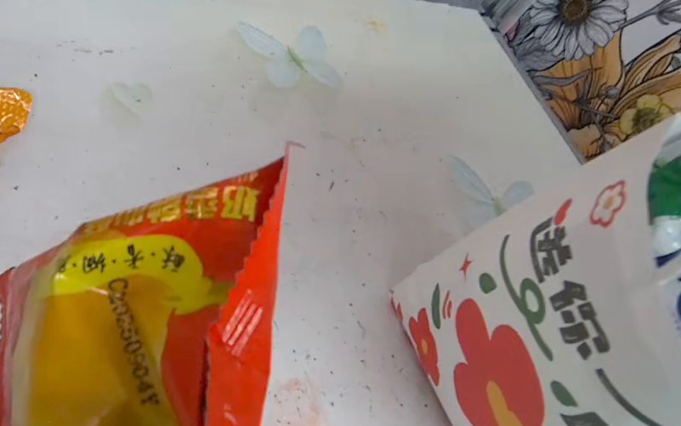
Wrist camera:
Q: Estimate the real-world distance between the spot at pixel 457,385 and the spot at pixel 326,97. I need it in meters. Just the number.
A: 0.293
Q: Estimate the real-world distance between the spot at pixel 105,140 and the spot at pixel 451,305. I need it in meters. Just the number.
A: 0.258
Q: Estimate the real-world distance between the spot at pixel 38,194 and the spot at pixel 304,87. I need it in meters. Just the number.
A: 0.285
